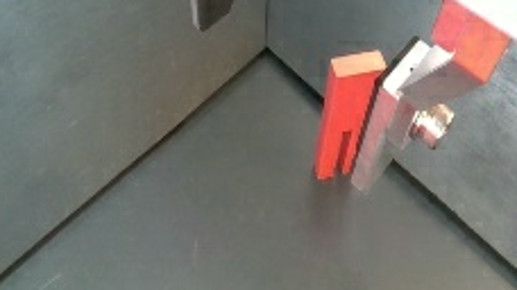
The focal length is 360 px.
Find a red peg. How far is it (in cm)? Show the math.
Pixel: (345, 114)
Endpoints: (335, 176), (359, 53)
Size in pixels = √((359 - 335)² + (176 - 53)²) = 125 px
Physical size ≈ 10.5 cm
Depth = focal length · physical size / size in pixels = 360 · 10.5 / 125 = 30.2 cm
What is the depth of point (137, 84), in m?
0.336
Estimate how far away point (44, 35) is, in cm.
29.4
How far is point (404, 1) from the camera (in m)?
0.334
